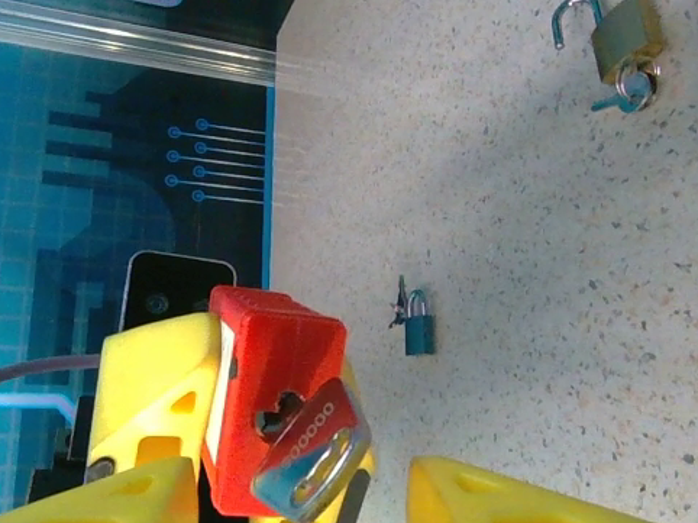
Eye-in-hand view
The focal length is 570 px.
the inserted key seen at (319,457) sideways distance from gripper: right 0.1 inches
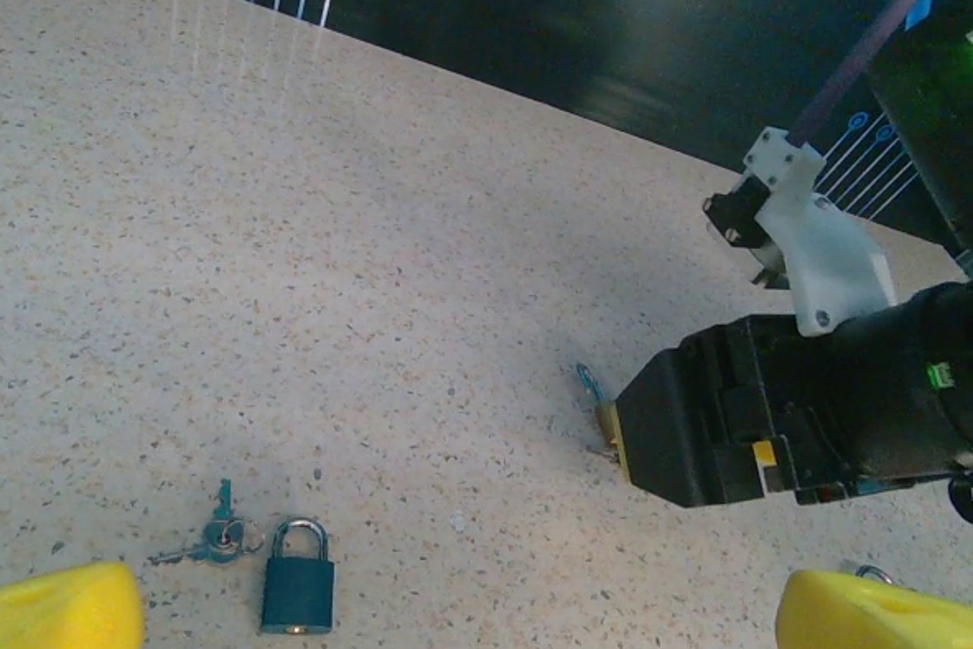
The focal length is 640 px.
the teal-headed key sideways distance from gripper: left 3.4 inches
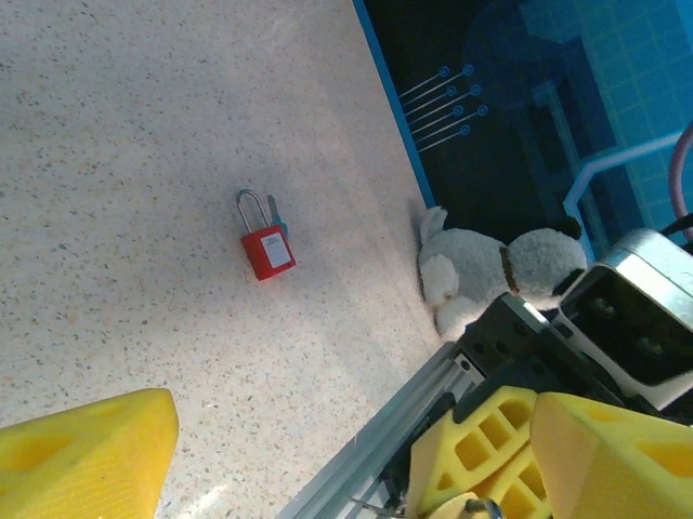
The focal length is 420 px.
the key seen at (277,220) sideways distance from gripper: left 3.1 inches
